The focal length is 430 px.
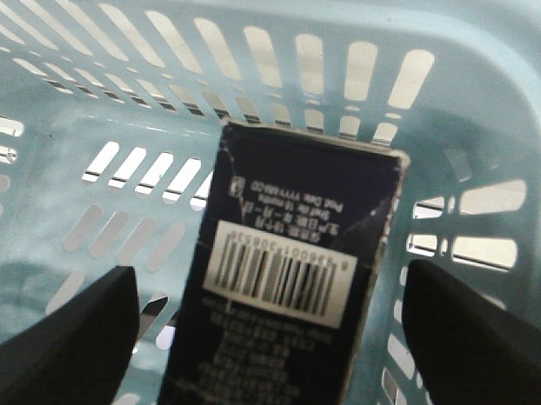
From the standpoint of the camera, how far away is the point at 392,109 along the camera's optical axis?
0.164 metres

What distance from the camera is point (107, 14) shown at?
14.1 cm

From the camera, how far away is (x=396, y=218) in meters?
0.234

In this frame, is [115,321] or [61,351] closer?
[61,351]

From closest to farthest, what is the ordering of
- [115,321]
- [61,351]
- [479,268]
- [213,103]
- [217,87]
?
[61,351]
[115,321]
[479,268]
[217,87]
[213,103]

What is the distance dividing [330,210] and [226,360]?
0.038 m

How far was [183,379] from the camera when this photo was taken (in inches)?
3.64

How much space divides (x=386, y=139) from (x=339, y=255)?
122mm

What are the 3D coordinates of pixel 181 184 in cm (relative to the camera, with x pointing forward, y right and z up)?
(26.3, -5.5, 1.1)

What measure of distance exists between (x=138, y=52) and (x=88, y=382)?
12.5 centimetres

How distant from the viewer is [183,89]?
19.9 cm

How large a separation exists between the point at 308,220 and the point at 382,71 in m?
0.070

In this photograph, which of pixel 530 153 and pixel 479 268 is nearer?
pixel 530 153

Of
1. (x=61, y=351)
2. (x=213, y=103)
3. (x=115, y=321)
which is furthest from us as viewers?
(x=213, y=103)

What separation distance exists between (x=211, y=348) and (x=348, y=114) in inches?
4.78

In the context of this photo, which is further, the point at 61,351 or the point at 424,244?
the point at 424,244

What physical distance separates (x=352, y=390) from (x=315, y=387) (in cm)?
15.8

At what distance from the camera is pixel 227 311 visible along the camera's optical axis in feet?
0.300

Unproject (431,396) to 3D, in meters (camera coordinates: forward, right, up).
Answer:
(0.105, 0.038, -0.046)

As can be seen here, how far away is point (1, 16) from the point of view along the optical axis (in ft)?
0.527

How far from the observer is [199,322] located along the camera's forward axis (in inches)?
3.66

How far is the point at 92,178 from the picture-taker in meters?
0.271

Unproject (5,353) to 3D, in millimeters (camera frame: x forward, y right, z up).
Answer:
(73, -44, -25)
